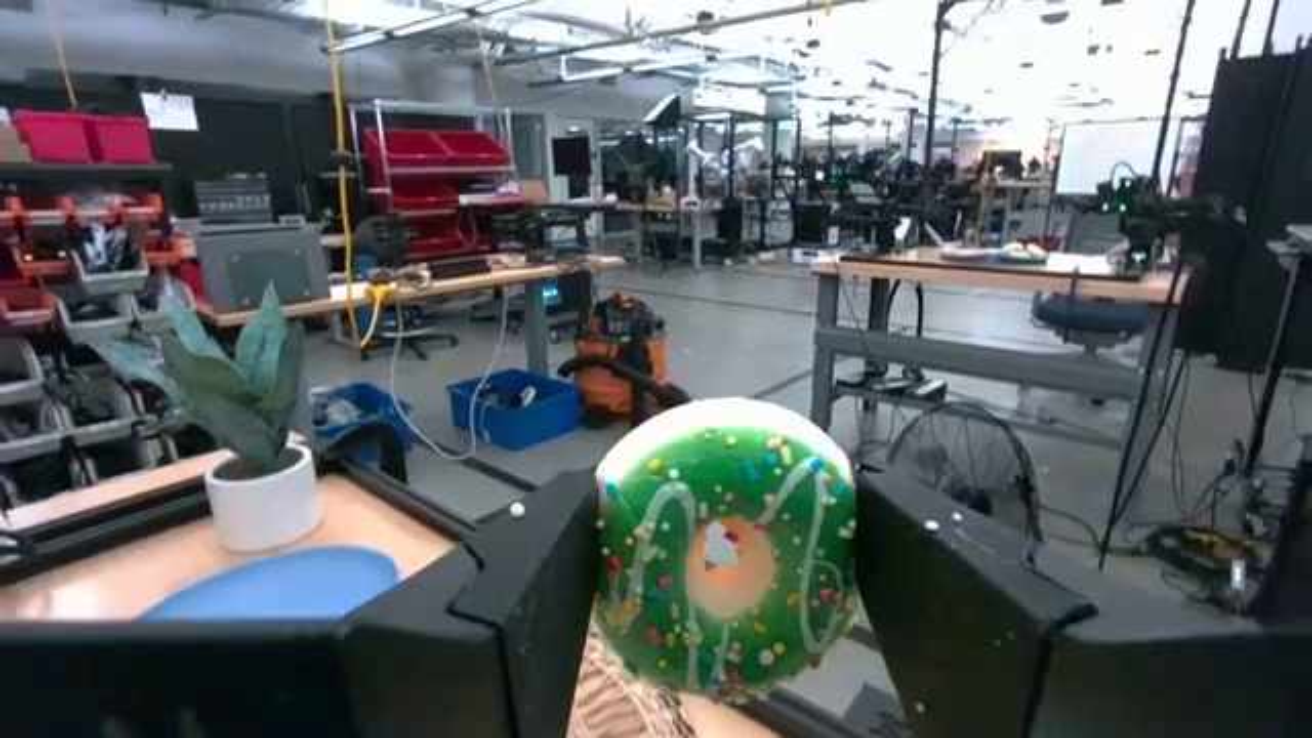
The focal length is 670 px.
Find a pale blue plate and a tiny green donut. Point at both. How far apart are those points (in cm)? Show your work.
Pale blue plate: at (312, 583), depth ≈ 55.3 cm
Tiny green donut: at (726, 593), depth ≈ 9.3 cm
Difference across the image ≈ 33.3 cm
Depth difference = 55.3 - 9.3 = 46.0 cm
Straight-line distance = sqrt(difference across the image^2 + depth difference^2) = sqrt(33.3^2 + 46.0^2) = 56.8 cm
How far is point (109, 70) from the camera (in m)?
3.720
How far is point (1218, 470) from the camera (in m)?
2.622
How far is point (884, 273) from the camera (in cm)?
248.2
